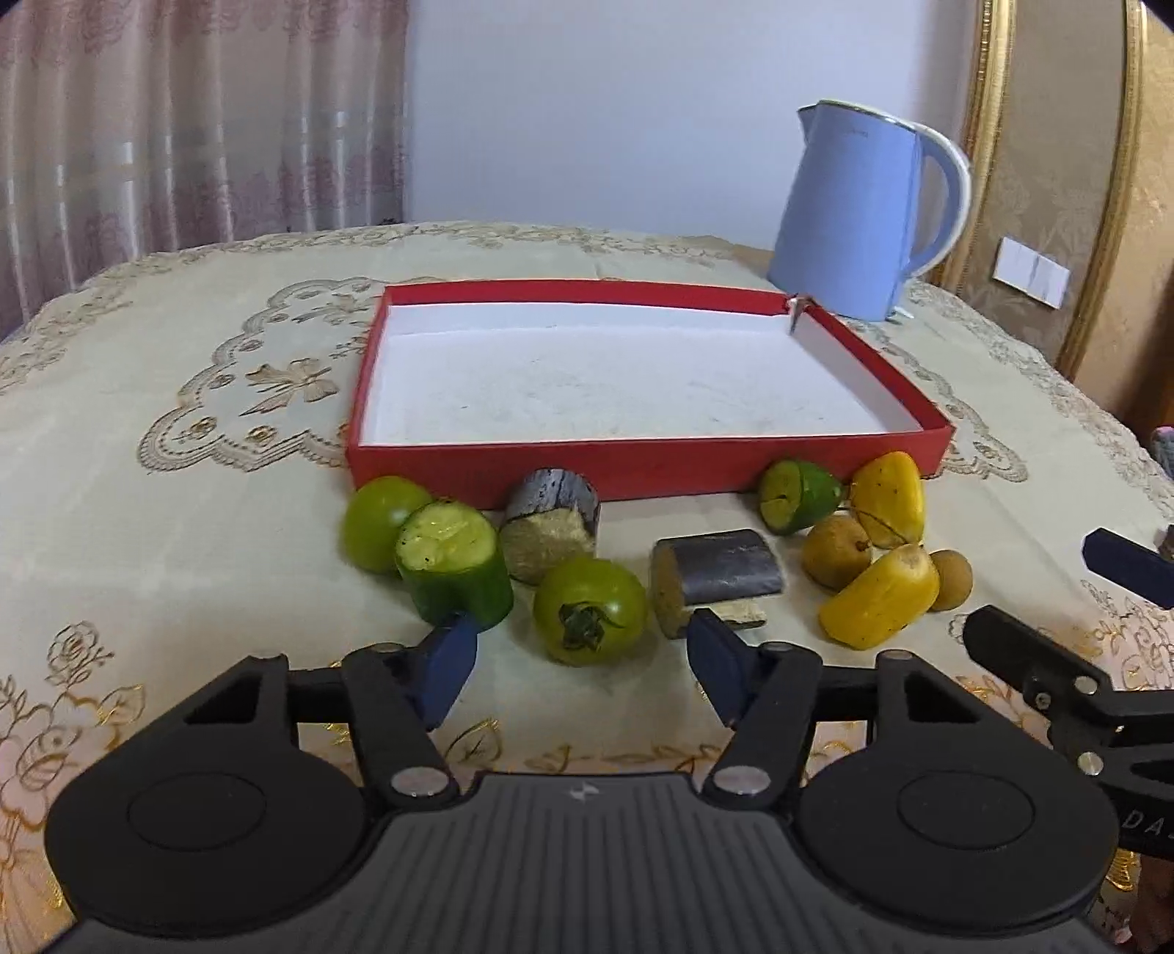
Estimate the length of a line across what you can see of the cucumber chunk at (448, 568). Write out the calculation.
Real size: about 3.0 cm
Endpoints: (404, 581), (502, 553)
Apparent size = sqrt((502 - 404)^2 + (581 - 553)^2) = 102 px
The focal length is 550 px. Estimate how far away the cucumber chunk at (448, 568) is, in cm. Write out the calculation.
Distance = focal length * real size / apparent size = 550 * 3.0 / 102 = 16.2 cm
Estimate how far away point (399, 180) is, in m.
1.176
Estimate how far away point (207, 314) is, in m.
0.367
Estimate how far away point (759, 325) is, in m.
0.399
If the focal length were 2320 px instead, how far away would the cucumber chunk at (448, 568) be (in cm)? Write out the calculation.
Distance = focal length * real size / apparent size = 2320 * 3.0 / 102 = 68.2 cm
